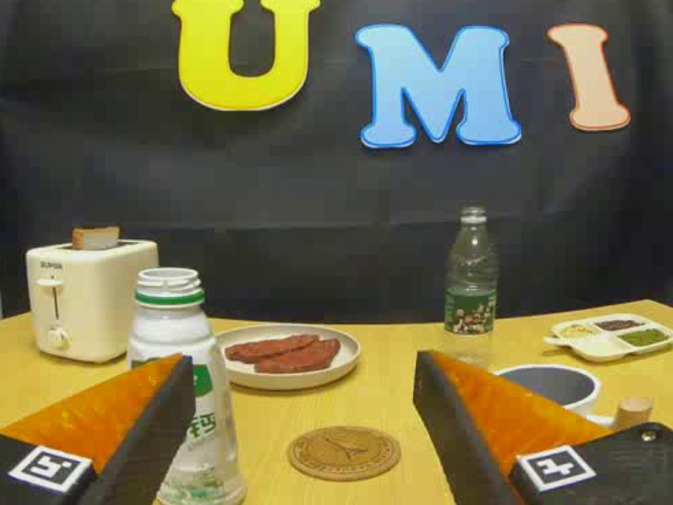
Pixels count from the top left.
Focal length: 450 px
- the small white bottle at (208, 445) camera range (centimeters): 22
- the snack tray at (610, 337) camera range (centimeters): 51
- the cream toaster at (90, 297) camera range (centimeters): 45
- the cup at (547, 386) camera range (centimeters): 27
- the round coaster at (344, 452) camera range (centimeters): 31
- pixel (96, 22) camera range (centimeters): 75
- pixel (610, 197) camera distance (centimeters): 89
